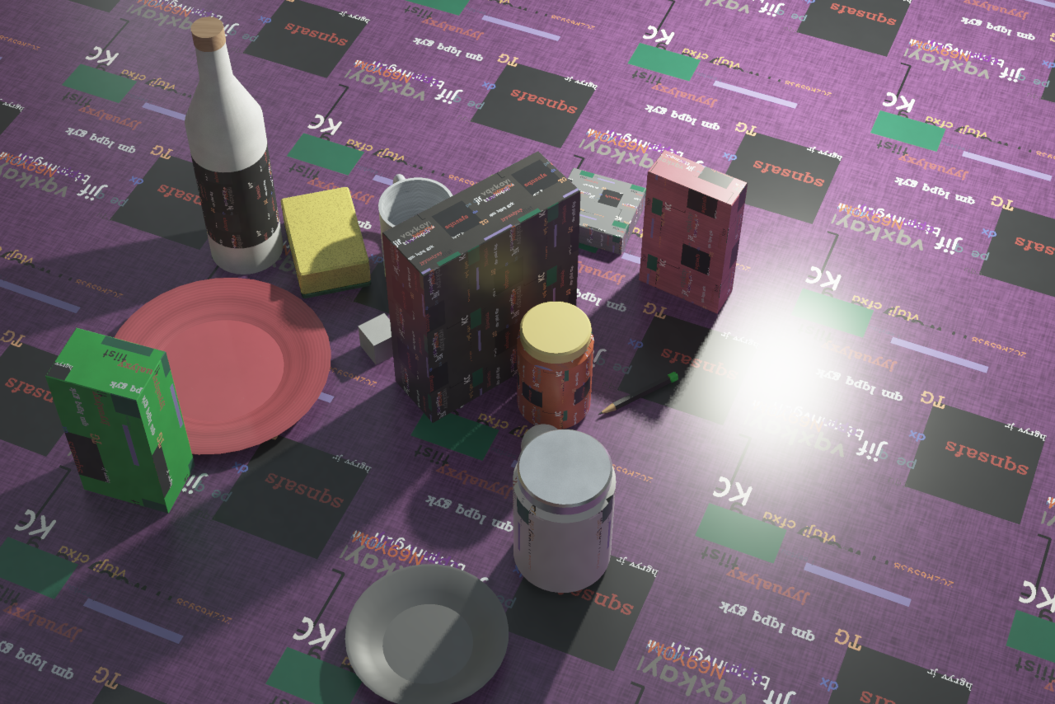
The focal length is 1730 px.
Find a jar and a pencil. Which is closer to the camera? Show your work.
Jar: at (563, 510), depth ~ 146.6 cm
Pencil: at (641, 392), depth ~ 170.4 cm
Depths: 146.6 < 170.4
Closer: jar
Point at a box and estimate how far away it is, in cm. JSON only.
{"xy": [607, 210], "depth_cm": 183.4}
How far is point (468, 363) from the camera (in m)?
1.66
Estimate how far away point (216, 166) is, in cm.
168.9
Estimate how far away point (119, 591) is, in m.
1.57
